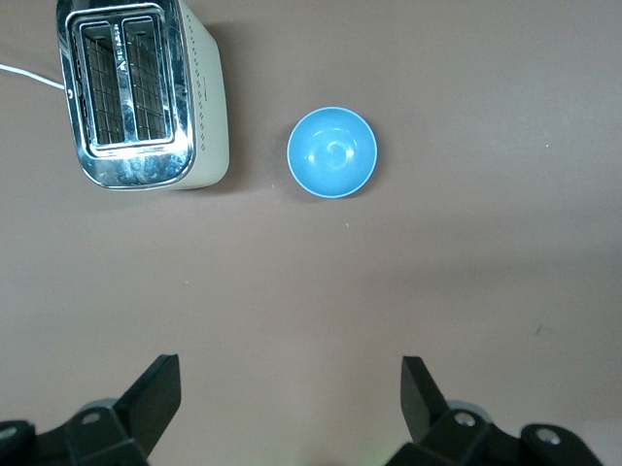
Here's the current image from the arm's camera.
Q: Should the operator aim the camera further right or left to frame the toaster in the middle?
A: left
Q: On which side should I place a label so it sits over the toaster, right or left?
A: left
